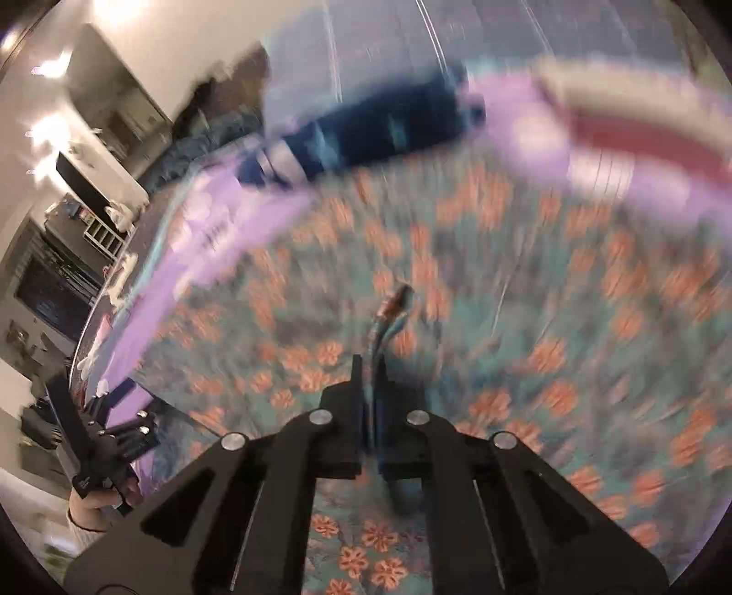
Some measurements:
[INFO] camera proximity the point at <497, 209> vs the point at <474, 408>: the point at <474, 408>
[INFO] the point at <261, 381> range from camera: 194 millimeters
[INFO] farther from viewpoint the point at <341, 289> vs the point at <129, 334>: the point at <129, 334>
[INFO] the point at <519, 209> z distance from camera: 173 millimeters
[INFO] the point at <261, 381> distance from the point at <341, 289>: 94 millimeters
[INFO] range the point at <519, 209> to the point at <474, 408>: 137 millimeters
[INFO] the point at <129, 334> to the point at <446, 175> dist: 640 millimeters
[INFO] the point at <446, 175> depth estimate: 223 millimeters
